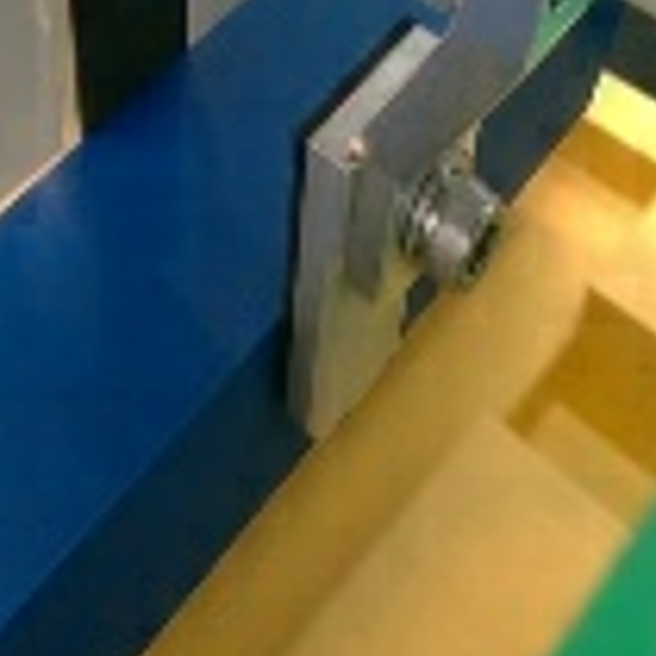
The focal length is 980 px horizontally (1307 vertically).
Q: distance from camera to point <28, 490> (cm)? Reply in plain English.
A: From the lens, point <28, 490> is about 12.0 centimetres away.
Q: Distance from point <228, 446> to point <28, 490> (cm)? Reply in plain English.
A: Between point <28, 490> and point <228, 446>, the distance is 3.1 centimetres.
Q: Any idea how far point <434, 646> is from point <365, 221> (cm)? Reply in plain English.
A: The vector from point <434, 646> to point <365, 221> has a length of 5.5 centimetres.
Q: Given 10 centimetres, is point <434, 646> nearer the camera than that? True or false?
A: false
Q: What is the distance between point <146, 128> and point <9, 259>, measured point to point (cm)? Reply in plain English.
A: Measured point to point, point <146, 128> and point <9, 259> are 2.9 centimetres apart.
